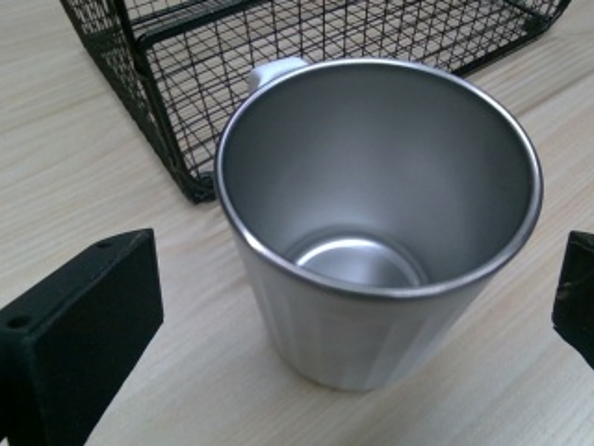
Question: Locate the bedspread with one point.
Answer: not in view

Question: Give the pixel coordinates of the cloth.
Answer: no cloth in this image

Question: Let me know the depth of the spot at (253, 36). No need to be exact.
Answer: about 13 inches

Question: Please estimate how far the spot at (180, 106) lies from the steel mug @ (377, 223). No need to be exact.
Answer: about 6 inches

